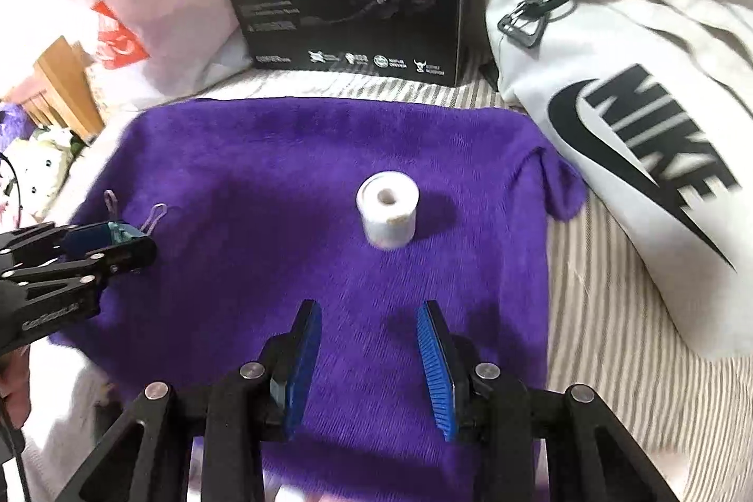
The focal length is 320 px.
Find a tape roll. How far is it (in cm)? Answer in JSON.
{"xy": [387, 198], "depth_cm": 16.4}
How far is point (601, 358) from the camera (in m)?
0.133
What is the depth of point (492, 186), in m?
0.180
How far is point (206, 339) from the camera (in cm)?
16.0
